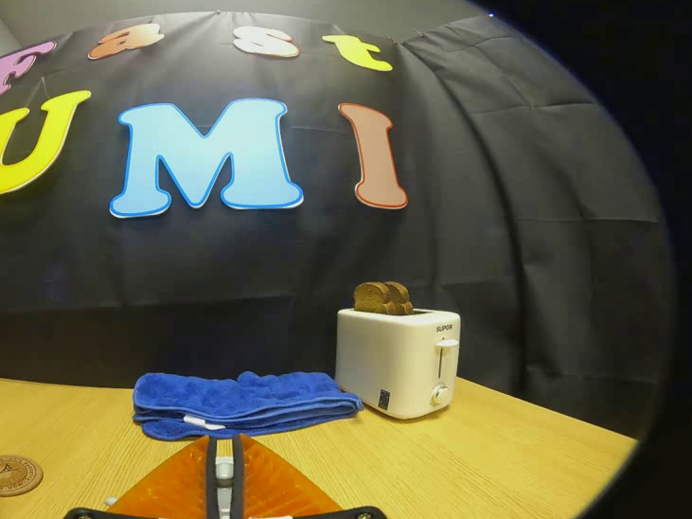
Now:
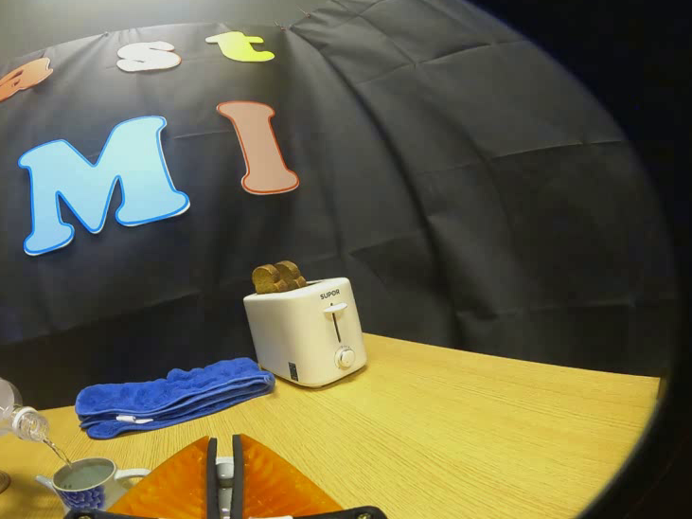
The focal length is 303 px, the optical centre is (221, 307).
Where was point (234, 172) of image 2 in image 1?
[348, 177]
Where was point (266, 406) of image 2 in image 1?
[351, 431]
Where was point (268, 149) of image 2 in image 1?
[384, 160]
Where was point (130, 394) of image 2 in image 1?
[197, 391]
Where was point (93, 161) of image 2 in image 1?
[203, 132]
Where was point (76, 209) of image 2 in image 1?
[177, 178]
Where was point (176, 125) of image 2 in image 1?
[295, 115]
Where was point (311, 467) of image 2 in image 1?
[413, 507]
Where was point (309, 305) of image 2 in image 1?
[423, 335]
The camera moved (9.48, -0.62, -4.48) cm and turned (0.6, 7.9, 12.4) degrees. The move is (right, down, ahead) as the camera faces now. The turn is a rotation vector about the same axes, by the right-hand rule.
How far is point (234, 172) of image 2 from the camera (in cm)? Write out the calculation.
Match in image 1: (348, 177)
Lens distortion: too large to triangulate
Estimated depth: about 65.1 cm
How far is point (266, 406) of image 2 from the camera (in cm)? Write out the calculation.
Match in image 1: (351, 431)
Lens distortion: too large to triangulate
Estimated depth: about 40.7 cm
